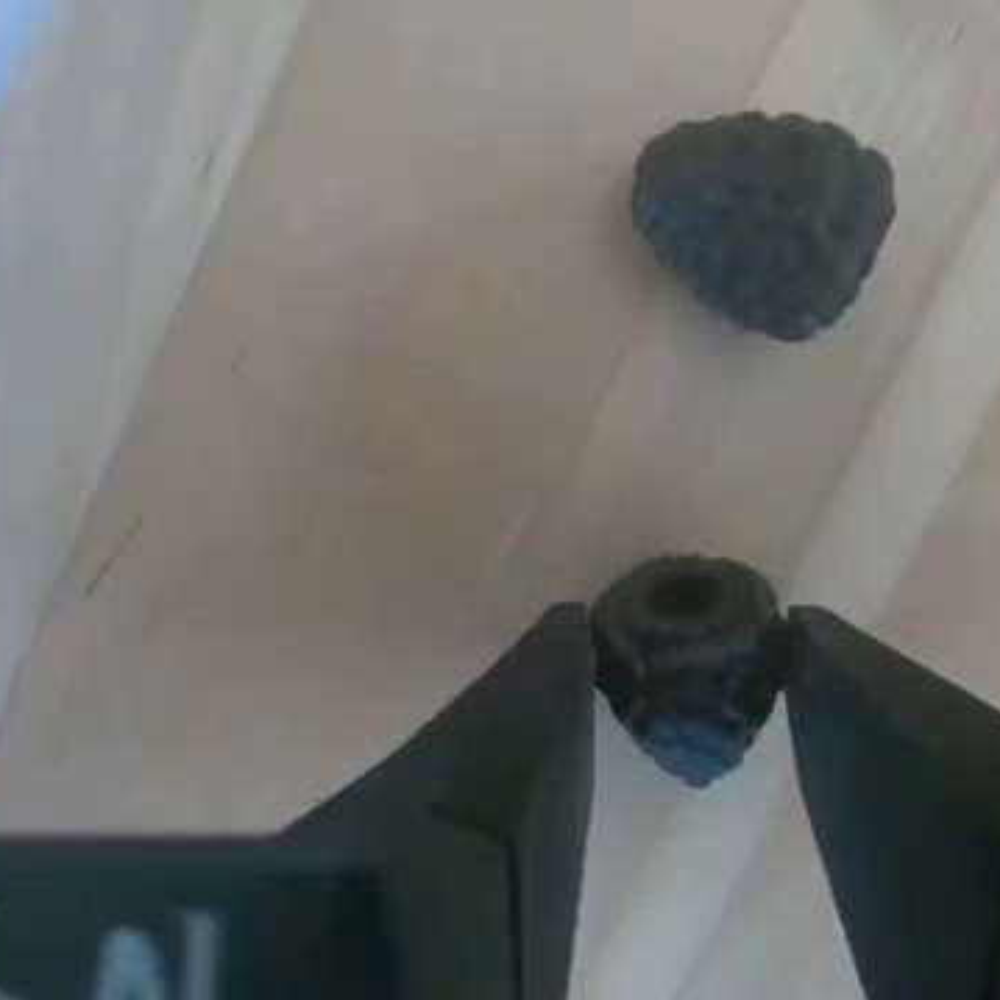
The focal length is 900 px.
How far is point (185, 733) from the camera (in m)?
0.105
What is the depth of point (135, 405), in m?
0.098
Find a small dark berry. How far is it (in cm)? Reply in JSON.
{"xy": [683, 664], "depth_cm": 9.7}
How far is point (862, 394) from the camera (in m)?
0.112
